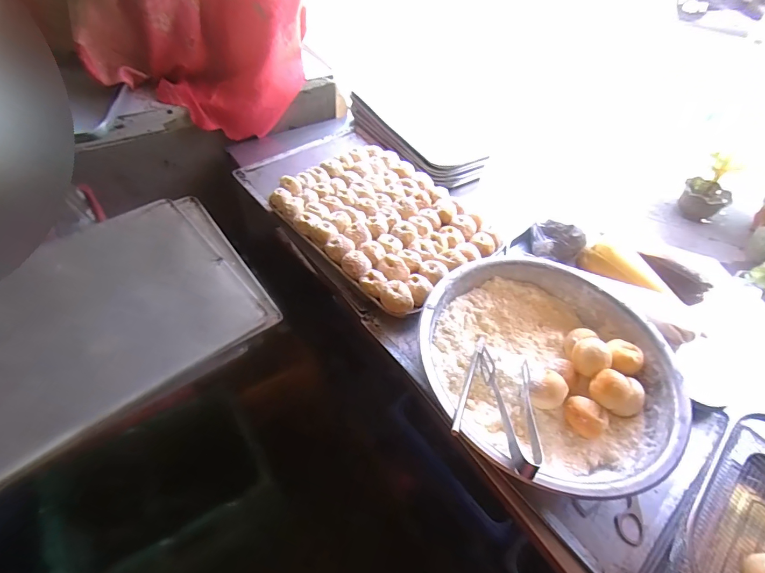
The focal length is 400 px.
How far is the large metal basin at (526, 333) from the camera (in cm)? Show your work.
Edges: (427, 379), (684, 379)
Actual size ≈ 34.9 cm
Apparent size = 684 - 427 = 257 px
Depth = focal length × actual size / apparent size = 400 × 34.9 / 257 = 54.3 cm
